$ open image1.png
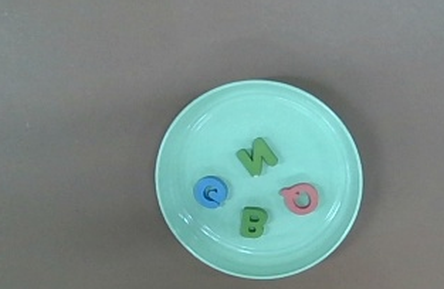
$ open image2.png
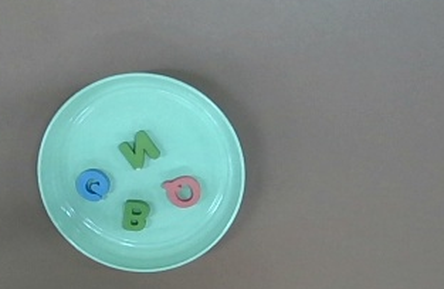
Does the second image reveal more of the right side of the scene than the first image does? Yes
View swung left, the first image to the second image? No
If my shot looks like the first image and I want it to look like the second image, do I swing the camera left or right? Right
